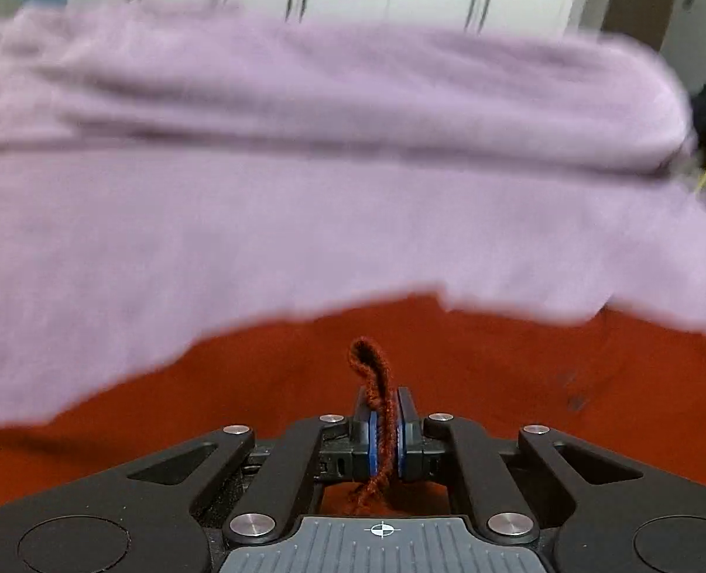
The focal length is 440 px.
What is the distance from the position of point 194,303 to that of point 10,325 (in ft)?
0.494

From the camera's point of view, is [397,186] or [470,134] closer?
[397,186]

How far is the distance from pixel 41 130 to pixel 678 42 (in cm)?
337.3

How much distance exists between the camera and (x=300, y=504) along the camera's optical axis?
70mm

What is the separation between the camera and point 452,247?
15.79 inches

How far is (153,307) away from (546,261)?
1.167 ft

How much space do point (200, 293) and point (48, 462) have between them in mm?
167

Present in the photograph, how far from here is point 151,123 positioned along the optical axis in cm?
52.6

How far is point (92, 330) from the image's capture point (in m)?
0.264

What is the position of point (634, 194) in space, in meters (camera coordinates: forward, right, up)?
(0.594, 0.457, 0.153)

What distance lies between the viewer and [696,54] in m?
1.828

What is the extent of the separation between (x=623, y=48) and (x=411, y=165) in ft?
2.259

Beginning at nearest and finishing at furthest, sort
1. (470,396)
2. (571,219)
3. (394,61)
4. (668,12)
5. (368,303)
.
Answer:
(470,396) → (368,303) → (571,219) → (394,61) → (668,12)

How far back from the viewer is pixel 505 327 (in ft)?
0.988

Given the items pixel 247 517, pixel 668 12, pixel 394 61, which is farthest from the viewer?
pixel 668 12

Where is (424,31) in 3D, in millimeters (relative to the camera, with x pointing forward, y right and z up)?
(804, 143, 543)

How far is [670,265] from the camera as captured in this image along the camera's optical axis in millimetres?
430

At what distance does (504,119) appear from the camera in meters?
0.572

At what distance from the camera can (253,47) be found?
24.95 inches

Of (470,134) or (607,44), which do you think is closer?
(470,134)

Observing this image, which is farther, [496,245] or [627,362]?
[496,245]

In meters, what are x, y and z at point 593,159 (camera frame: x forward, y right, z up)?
(0.603, 0.383, 0.207)

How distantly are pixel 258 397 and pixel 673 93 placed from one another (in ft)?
3.166
